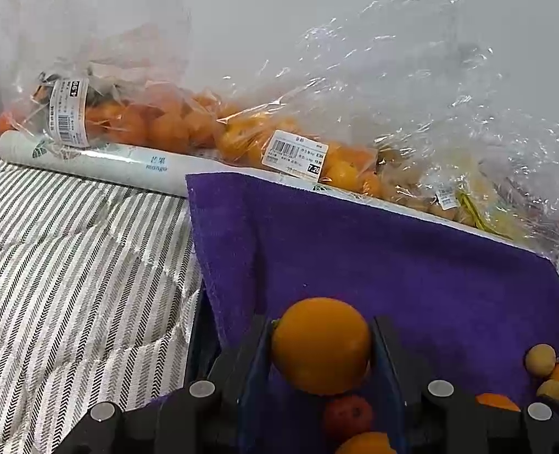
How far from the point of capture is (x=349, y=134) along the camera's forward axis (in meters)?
0.321

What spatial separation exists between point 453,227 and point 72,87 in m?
0.335

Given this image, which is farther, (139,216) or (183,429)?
(139,216)

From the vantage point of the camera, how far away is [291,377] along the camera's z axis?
106mm

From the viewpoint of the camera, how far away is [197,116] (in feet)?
1.055

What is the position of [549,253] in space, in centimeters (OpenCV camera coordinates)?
(28.7, 2.7, 27.4)

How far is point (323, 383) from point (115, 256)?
16.5 cm

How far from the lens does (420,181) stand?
309 mm

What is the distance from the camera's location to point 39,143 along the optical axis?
0.757 feet

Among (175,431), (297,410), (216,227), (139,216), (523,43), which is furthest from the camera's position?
(523,43)

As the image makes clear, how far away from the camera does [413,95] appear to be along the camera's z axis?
0.313 m

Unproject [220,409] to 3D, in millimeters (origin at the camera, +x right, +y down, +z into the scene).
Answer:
(-16, 45, 74)

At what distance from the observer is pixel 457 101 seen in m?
0.313

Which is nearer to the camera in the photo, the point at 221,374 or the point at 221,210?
the point at 221,374

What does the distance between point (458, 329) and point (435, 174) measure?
0.522 feet

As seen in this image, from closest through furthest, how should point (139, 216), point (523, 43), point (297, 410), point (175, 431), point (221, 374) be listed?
point (175, 431)
point (221, 374)
point (297, 410)
point (139, 216)
point (523, 43)

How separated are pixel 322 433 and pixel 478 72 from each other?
1.319ft

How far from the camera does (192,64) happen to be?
338 mm

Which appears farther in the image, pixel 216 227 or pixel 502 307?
pixel 502 307

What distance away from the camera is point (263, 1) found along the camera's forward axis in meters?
0.301

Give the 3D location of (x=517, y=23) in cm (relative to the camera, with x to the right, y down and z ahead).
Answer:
(29.1, -26.7, 29.0)

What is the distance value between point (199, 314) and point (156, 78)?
0.849 ft

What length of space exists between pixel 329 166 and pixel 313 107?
0.061 m
